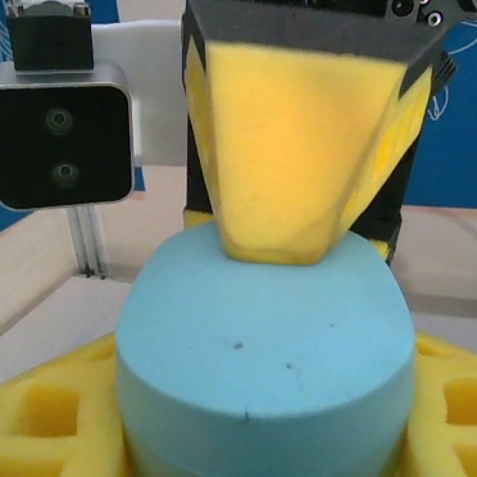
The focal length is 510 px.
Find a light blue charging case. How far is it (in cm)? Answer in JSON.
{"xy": [263, 371], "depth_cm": 5.8}
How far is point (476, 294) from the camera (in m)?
0.711
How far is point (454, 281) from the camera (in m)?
0.714
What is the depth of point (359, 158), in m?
0.075
